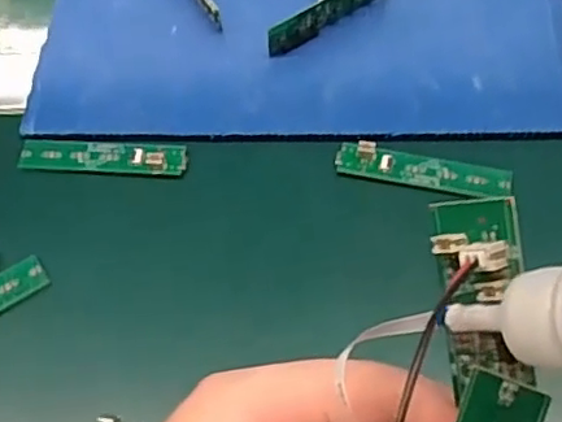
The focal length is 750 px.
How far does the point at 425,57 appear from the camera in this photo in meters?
0.398

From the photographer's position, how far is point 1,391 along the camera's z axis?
1.073ft

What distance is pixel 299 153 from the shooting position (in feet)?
1.228

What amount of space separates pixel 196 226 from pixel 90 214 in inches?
2.06

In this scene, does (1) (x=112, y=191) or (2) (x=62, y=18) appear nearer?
(1) (x=112, y=191)

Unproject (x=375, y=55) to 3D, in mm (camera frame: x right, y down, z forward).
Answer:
(51, -85, 404)

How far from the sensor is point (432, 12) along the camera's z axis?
0.417 metres

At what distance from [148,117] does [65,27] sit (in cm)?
8.4

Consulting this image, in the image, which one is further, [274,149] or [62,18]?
[62,18]

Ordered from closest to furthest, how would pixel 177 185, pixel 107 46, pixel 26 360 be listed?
1. pixel 26 360
2. pixel 177 185
3. pixel 107 46

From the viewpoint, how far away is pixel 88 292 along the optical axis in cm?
34.7

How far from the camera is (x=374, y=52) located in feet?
1.327

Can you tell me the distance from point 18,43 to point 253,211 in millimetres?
181

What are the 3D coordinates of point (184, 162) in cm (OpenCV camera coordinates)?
(-4.8, -2.4, 37.4)

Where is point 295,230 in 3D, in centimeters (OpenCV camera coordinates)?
(0.7, 0.9, 35.9)

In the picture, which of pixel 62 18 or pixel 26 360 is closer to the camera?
pixel 26 360

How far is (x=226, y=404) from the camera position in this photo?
0.542 feet

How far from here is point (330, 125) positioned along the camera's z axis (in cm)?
37.9

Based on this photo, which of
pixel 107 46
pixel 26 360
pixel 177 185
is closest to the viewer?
pixel 26 360

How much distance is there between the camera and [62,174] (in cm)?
37.8

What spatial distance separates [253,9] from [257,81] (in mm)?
52

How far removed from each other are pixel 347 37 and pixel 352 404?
0.919ft
